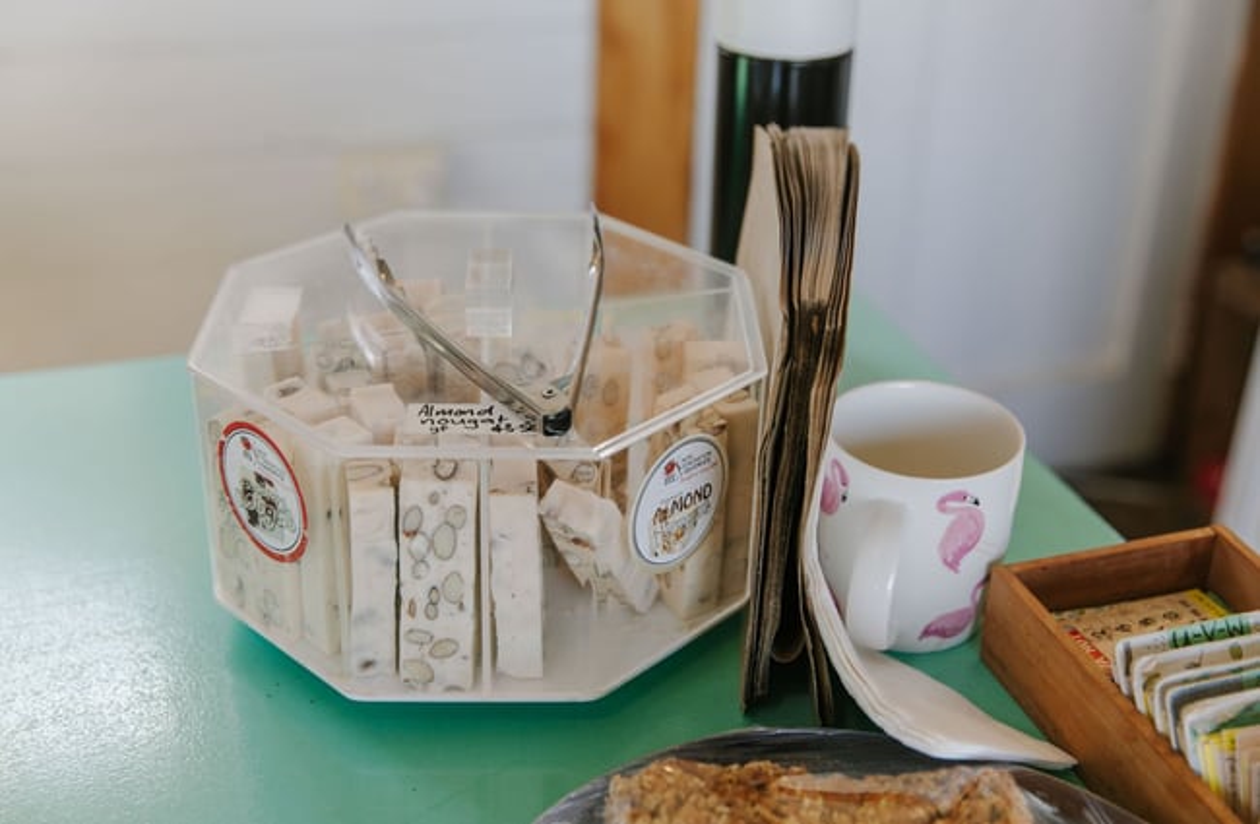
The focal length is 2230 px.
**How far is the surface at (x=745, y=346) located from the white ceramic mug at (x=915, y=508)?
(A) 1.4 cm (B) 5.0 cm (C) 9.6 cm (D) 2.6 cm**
C

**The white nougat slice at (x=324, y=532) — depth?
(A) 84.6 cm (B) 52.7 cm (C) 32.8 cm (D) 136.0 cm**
A

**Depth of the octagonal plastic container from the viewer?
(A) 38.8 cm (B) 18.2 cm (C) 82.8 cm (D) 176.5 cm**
C

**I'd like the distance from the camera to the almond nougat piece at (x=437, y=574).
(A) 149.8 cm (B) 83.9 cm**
B

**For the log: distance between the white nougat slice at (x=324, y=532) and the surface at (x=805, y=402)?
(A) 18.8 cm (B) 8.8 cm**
A

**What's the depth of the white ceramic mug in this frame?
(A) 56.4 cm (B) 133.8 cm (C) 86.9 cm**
C

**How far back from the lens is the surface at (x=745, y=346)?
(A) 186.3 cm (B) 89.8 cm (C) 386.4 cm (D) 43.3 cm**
B

